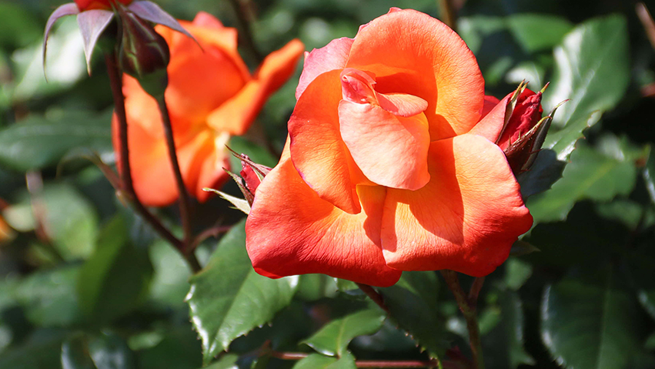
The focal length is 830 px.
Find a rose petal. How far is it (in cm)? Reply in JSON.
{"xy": [315, 233], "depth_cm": 24.3}
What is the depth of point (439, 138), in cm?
25.2
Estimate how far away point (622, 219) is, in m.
0.369
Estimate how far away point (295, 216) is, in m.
0.241
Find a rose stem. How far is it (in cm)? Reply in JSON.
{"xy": [128, 166], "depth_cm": 29.9}
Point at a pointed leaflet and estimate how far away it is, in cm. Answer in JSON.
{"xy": [233, 295], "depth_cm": 29.2}
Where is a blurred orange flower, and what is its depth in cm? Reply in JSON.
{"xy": [197, 109], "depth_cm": 34.0}
